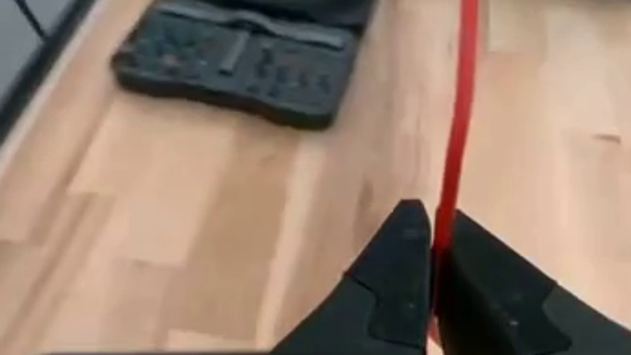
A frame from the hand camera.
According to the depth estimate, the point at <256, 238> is 353 mm from the camera.
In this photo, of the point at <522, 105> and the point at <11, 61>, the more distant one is the point at <11, 61>.
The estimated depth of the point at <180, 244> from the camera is 351 mm.
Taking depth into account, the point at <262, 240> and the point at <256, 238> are 3 mm apart.
